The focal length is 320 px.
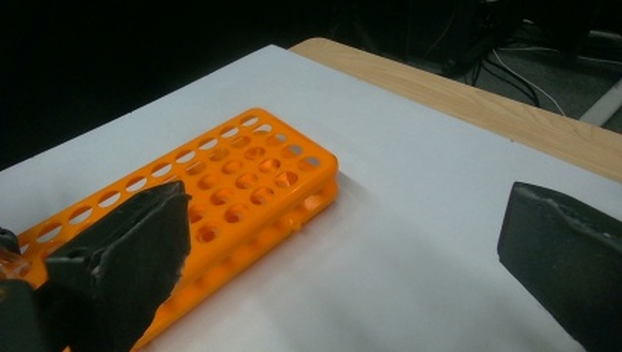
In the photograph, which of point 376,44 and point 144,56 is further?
point 376,44

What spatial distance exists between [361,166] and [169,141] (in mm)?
232

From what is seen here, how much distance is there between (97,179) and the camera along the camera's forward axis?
1.143 feet

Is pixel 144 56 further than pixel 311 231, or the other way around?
pixel 144 56

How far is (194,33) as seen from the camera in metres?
0.99

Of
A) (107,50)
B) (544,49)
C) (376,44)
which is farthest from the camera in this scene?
(544,49)

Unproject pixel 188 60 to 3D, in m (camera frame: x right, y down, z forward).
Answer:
(-0.388, -0.365, 1.011)

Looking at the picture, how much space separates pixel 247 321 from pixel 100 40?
887 mm

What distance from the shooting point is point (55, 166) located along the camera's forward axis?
0.37 meters

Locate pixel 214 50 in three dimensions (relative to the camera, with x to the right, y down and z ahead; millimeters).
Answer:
(-323, -422, 1074)

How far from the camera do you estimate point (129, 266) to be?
62 mm

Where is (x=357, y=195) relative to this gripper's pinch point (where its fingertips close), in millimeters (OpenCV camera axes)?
(33, 12, 170)

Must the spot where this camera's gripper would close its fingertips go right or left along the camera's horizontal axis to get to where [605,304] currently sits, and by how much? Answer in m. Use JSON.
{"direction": "right", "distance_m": 0.047}

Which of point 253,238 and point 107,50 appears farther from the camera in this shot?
point 107,50

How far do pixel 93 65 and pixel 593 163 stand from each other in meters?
1.01

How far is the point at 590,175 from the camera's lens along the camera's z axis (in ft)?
0.86

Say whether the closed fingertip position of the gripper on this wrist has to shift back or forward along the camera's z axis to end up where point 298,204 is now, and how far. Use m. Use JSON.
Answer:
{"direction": "forward", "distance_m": 0.126}

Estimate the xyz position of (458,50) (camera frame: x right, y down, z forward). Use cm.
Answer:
(66.8, -56.3, 143.0)

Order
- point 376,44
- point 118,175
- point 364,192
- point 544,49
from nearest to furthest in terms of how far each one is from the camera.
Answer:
point 364,192
point 118,175
point 376,44
point 544,49

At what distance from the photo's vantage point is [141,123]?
1.369 feet

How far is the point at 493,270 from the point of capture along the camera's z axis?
0.22 m

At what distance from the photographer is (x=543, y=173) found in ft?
0.89

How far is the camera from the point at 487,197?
0.26 m

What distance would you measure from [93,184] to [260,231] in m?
0.24

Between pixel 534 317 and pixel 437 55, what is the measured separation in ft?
4.79

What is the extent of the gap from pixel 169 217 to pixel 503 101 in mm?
417

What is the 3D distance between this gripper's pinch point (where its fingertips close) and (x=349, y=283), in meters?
0.14
